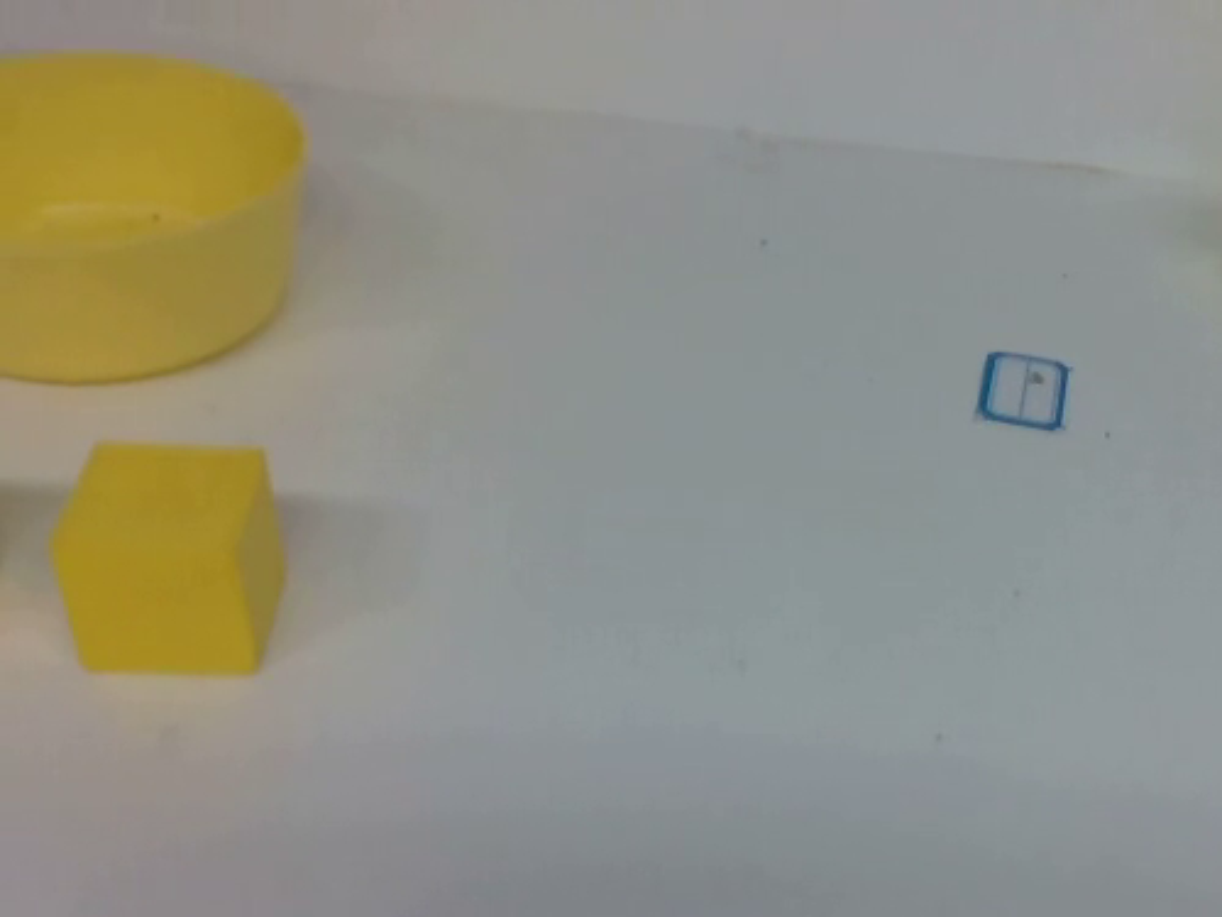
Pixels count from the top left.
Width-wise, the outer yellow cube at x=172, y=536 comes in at 0.05 metres.
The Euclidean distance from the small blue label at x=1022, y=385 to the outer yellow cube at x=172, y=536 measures 0.25 metres.
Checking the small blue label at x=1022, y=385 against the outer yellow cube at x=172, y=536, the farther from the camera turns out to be the small blue label.
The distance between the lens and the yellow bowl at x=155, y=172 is 0.46 metres.
